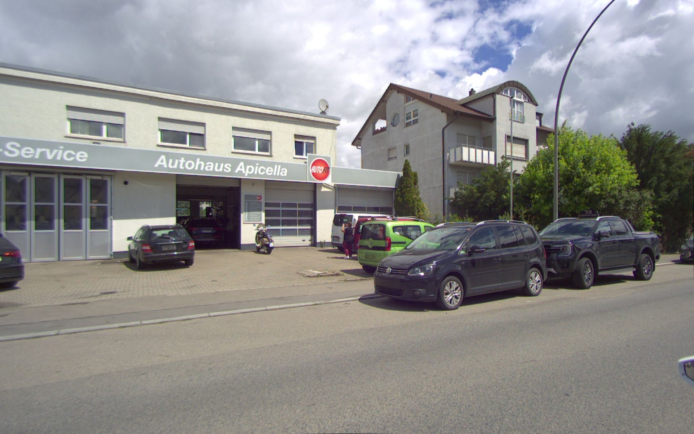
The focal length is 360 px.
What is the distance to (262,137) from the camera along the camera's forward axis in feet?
70.0

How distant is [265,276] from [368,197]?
1306 cm

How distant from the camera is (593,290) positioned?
8.36 metres

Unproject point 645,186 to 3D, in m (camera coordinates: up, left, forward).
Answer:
(1.80, -16.91, 20.37)

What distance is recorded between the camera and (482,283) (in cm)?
707

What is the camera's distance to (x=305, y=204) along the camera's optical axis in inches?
935

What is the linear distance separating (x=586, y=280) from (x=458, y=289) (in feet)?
14.9

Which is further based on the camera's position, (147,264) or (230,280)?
(147,264)

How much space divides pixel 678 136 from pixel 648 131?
220 centimetres

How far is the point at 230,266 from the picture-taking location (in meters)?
12.1

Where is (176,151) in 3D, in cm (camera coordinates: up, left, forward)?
(291, 771, 1589)

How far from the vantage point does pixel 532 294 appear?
7718mm

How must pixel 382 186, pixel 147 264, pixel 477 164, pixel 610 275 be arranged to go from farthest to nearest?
pixel 477 164
pixel 382 186
pixel 147 264
pixel 610 275

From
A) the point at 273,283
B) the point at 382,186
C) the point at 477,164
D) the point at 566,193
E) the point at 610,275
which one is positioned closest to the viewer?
the point at 273,283

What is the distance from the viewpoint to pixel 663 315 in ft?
19.2

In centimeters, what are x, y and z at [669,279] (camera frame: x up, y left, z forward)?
(-159, -885, 983)

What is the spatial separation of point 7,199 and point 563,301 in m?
18.8

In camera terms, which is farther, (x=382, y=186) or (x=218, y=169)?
(x=382, y=186)

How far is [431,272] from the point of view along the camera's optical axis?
21.4 feet

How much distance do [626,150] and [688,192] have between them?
375 centimetres

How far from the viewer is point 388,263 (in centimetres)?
690

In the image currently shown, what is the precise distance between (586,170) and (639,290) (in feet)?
37.8
